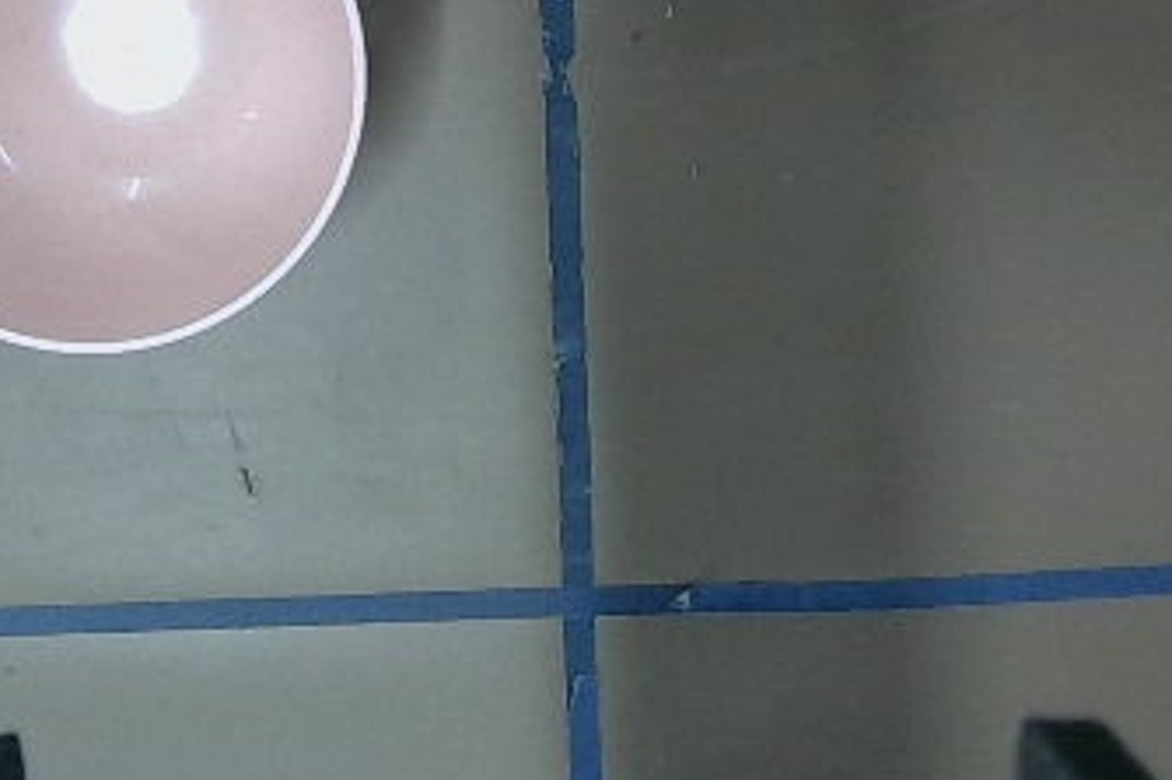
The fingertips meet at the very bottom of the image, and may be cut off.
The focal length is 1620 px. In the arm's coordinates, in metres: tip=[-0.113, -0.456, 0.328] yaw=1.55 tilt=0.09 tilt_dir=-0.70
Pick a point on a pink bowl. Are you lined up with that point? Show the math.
Pink bowl: at (82, 47)
Where the gripper would land: (485, 191)
Gap right in the image ~ -0.120 m
Gap up in the image ~ 0.045 m
Image right, in the arm's axes = (cos(yaw), sin(yaw)) = (cos(1.55), sin(1.55)) = (0.021, 1.000)
Image up, in the arm's axes = (-sin(yaw), cos(yaw)) = (-1.000, 0.021)
Move = gap right * image right + gap up * image up = -0.120 * (0.021, 1.000) + 0.045 * (-1.000, 0.021) = (-0.048, -0.119) m
Goal = tip + move = (-0.113, -0.456) + (-0.048, -0.119) = (-0.161, -0.575) m
Length of the move = sqrt((-0.048)**2 + (-0.119)**2) = 0.128 m
Lined up (within 0.02 m)? 0.128 >= 0.02, so no
